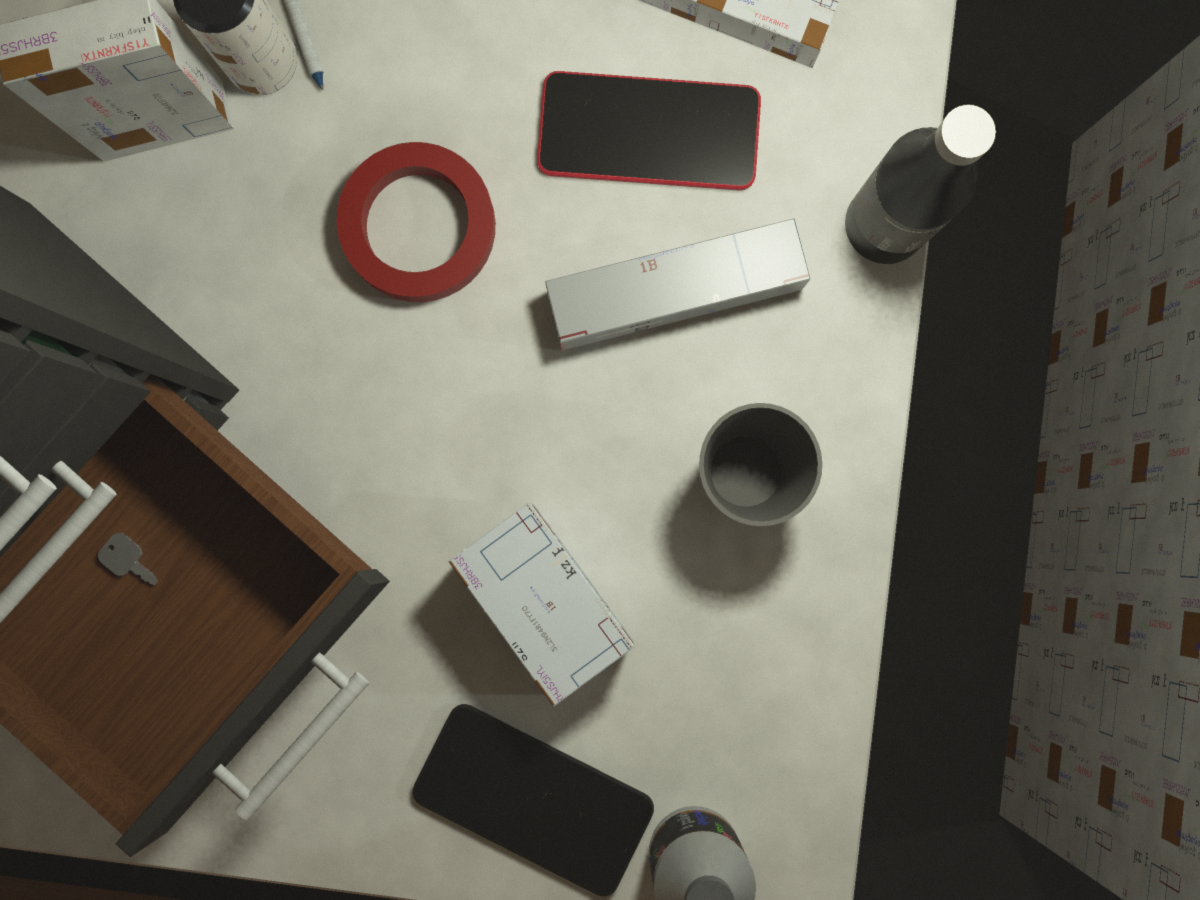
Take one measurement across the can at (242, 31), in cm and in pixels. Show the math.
Real size: about 5.1 cm
Edges: (212, 56), (271, 8)
Apparent size = sqrt((271 - 212)^2 + (56 - 8)^2) = 76 px
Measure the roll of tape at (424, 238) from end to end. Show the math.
Real size: about 11.5 cm
Edges: (380, 150), (452, 293)
Apparent size = sqrt((452 - 380)^2 + (293 - 150)^2) = 160 px
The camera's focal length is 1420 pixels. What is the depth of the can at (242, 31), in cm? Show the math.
Depth = focal length * real size / apparent size = 1420 * 5.1 / 76 = 95.3 cm
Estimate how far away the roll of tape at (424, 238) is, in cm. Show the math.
Depth = focal length * real size / apparent size = 1420 * 11.5 / 160 = 102.1 cm
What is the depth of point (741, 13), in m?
0.999
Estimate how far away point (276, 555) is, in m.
0.911
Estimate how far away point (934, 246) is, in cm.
184.4
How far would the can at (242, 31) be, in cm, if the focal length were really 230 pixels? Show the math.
Depth = focal length * real size / apparent size = 230 * 5.1 / 76 = 15.4 cm
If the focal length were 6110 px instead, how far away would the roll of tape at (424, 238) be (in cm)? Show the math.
Depth = focal length * real size / apparent size = 6110 * 11.5 / 160 = 439.2 cm
